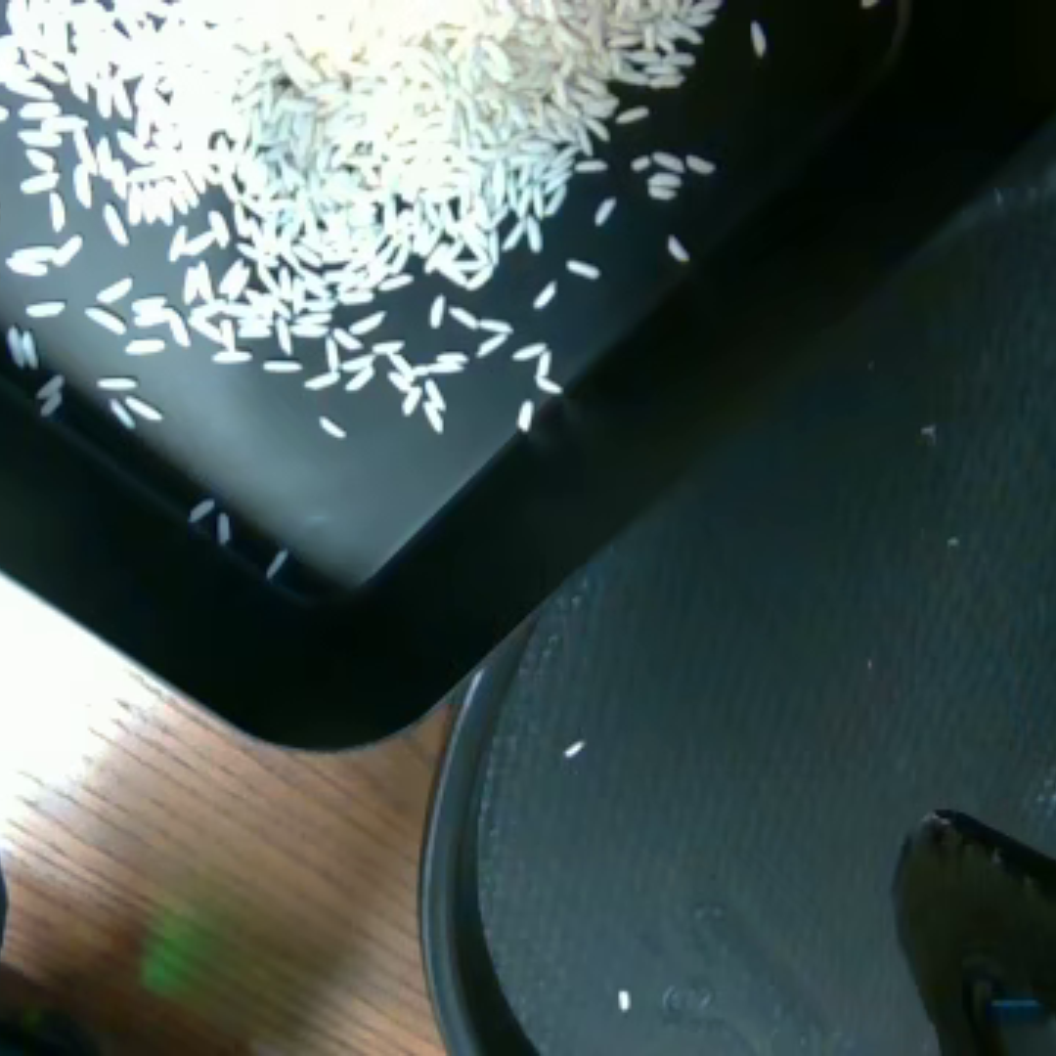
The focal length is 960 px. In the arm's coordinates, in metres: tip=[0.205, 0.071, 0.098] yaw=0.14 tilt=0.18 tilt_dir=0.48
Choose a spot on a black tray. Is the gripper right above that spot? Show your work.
Black tray: at (435, 526)
Where the gripper would land: (362, 490)
Error right in the image ~ 0.015 m
Error up in the image ~ -0.008 m
Image right, in the arm's axes = (cos(yaw), sin(yaw)) = (cos(0.14), sin(0.14)) = (0.990, 0.140)
Image up, in the arm's axes = (-sin(yaw), cos(yaw)) = (-0.140, 0.990)
Move = error right * image right + error up * image up = 0.015 * (0.990, 0.140) + (-0.008) * (-0.140, 0.990) = (0.016, -0.006) m
New position = tip + move = (0.205, 0.071) + (0.016, -0.006) = (0.221, 0.065) m
Distance to move = sqrt(0.016**2 + (-0.006)**2) = 0.017 m
Lined up (within 0.02 m)? 0.017 < 0.02, so yes
